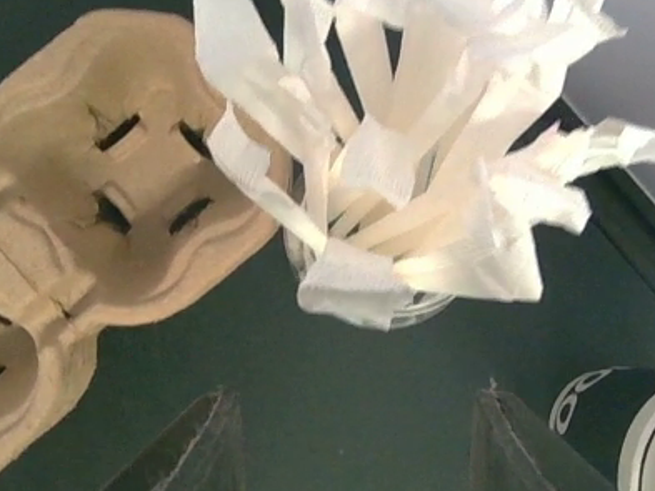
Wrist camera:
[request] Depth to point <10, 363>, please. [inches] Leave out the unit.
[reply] 10.8
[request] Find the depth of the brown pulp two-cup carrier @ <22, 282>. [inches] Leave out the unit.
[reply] 9.3
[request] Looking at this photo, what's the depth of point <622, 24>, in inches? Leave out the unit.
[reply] 12.0
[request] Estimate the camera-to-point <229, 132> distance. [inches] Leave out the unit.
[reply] 4.5
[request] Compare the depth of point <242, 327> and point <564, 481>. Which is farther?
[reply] point <242, 327>
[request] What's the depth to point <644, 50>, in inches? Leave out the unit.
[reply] 12.0
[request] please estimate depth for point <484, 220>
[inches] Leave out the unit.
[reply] 3.9
